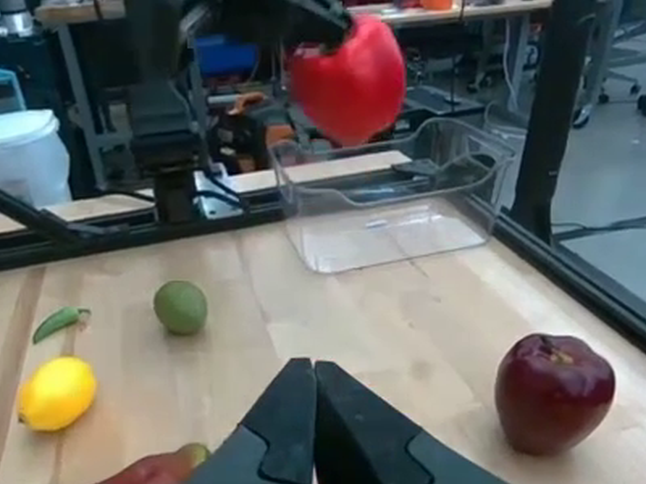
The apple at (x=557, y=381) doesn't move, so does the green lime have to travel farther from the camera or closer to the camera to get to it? Closer.
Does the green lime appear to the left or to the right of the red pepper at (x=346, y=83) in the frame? Left.
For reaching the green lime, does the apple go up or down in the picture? Up.
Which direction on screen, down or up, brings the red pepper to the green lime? Down.
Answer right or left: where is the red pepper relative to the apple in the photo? Left.
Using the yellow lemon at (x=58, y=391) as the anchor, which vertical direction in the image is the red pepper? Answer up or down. Up.
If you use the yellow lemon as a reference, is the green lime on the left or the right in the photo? Right.
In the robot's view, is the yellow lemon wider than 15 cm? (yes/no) No.
